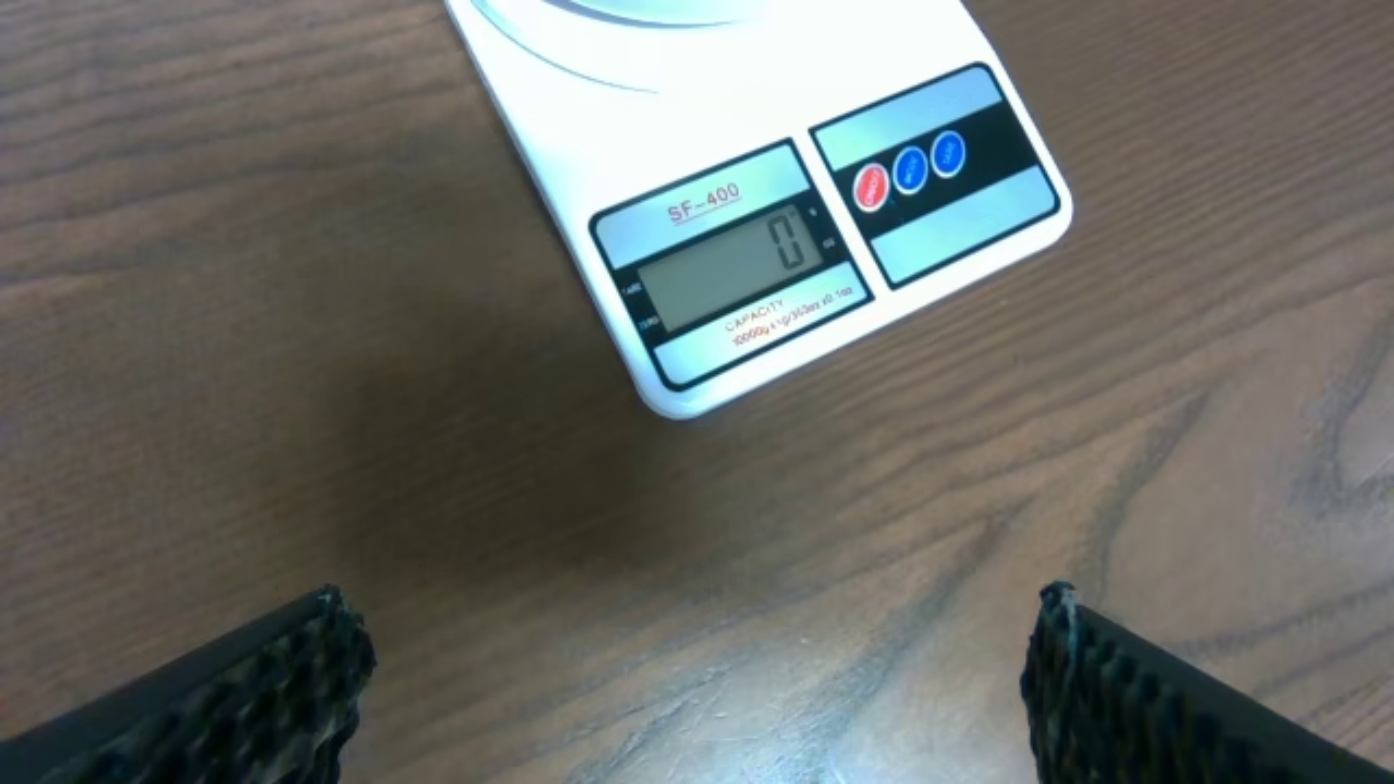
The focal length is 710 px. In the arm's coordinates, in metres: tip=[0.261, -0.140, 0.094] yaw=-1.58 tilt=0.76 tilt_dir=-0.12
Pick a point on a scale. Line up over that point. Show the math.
Scale: at (796, 175)
Where the gripper would land: (658, 628)
Gap right in the picture ≈ 0.036 m
Gap up in the picture ≈ 0.127 m
Picture right, in the arm's axes = (cos(yaw), sin(yaw)) = (cos(-1.58), sin(-1.58)) = (-0.009, -1.000)
Picture up, in the arm's axes = (-sin(yaw), cos(yaw)) = (1.000, -0.009)
Move = gap right × picture right + gap up × picture up = 0.036 × (-0.009, -1.000) + 0.127 × (1.000, -0.009) = (0.127, -0.037) m
Target = tip + move = (0.261, -0.140) + (0.127, -0.037) = (0.388, -0.177) m
Length of the move = √(0.127² + (-0.037)²) = 0.132 m
Lined up before the move (within 0.02 m)? 0.132 ≥ 0.02, so no
